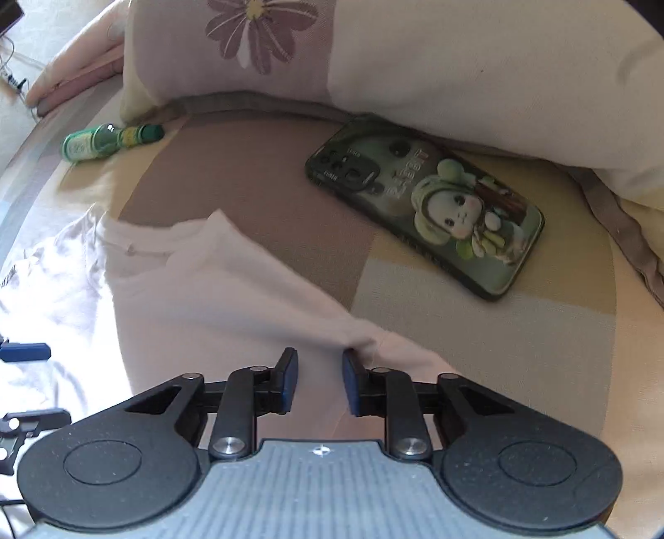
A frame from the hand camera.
The phone located at column 432, row 203 is how far from the camera? Tell me briefly. Answer: 17.8 centimeters, roughly.
The spot at pixel column 80, row 416 is how far from the camera? Tell me briefly. Answer: 17.1 centimeters, roughly.
The spot at pixel column 521, row 390 is how far from the camera? Tell me briefly. Answer: 13.1 centimeters, roughly.
The spot at pixel column 400, row 65 is how far from the camera? Tell me briefly. Answer: 15.0 centimeters, roughly.
The spot at pixel column 445, row 36 is how far from the camera? Tell me briefly. Answer: 12.0 centimeters, roughly.
The spot at pixel column 345, row 193 is how far from the camera? Tell me briefly. Answer: 19.4 centimeters, roughly.
Give me the depth of the spot at pixel column 238, row 149. Tell me briefly. Answer: Close to 24.8 centimeters.
The spot at pixel column 563, row 317 is less than 10 centimeters from camera, true? Yes or no? Answer: no
